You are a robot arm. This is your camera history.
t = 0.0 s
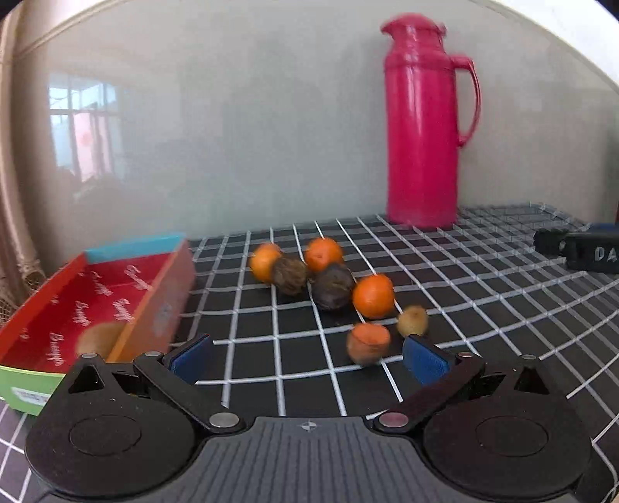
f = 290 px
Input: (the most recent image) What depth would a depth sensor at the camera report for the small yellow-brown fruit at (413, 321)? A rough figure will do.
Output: 22 cm
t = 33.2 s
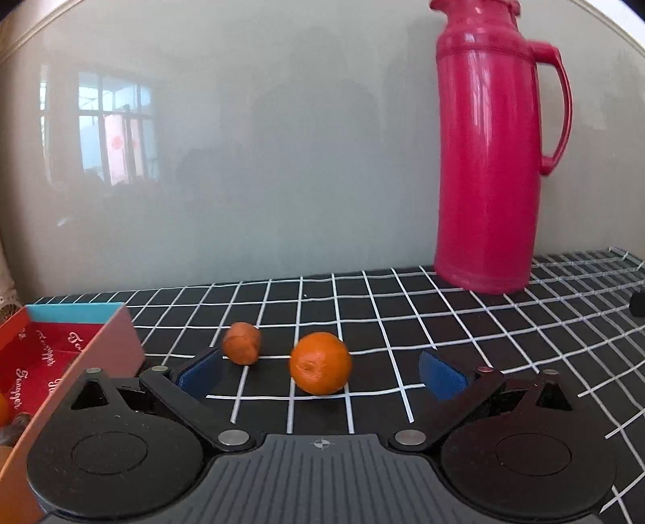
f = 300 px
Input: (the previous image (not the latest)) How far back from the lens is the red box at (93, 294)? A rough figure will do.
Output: 31 cm
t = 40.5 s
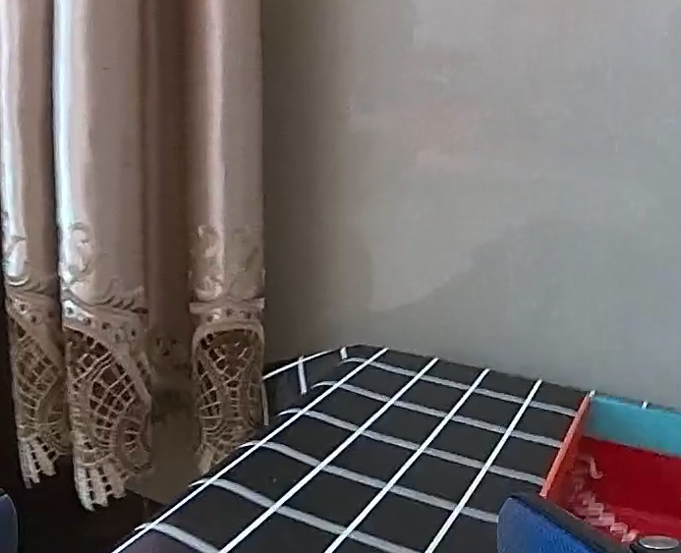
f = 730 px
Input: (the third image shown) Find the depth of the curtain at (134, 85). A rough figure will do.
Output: 50 cm
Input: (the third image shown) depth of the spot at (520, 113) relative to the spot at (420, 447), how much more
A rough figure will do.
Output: 11 cm
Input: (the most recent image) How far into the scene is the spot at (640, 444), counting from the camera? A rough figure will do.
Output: 34 cm
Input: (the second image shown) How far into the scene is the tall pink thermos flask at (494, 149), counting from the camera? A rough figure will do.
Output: 26 cm
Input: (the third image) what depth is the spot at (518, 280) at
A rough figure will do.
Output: 55 cm
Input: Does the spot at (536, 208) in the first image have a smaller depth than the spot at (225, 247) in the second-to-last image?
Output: No
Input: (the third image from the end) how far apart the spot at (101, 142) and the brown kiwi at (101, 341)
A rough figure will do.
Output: 46 cm
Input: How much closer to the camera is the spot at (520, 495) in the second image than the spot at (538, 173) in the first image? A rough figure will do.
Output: 54 cm
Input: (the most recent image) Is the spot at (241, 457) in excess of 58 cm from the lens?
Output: No
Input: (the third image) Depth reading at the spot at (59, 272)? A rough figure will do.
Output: 52 cm
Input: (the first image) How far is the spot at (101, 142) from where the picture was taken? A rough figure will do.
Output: 41 cm
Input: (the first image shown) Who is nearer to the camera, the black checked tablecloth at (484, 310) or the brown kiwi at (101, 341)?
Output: The brown kiwi
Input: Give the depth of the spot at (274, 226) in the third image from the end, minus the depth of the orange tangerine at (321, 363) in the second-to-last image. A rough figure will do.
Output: 36 cm
